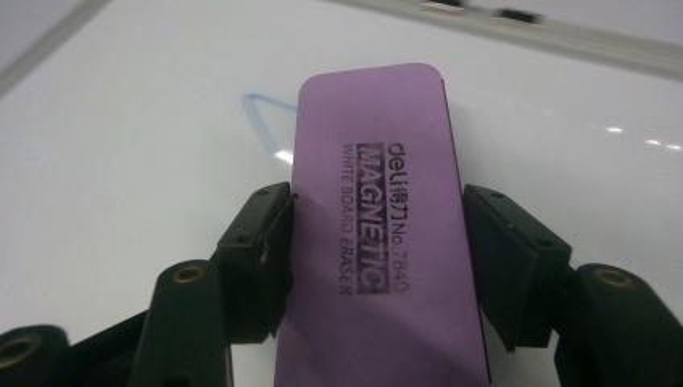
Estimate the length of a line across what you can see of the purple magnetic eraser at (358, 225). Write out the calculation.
Real size ≈ 4.2 cm
Endpoints: (295, 225), (464, 225)
Size in pixels = 464 - 295 = 169 px
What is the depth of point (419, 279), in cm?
8.0
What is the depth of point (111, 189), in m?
0.156
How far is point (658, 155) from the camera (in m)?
0.122
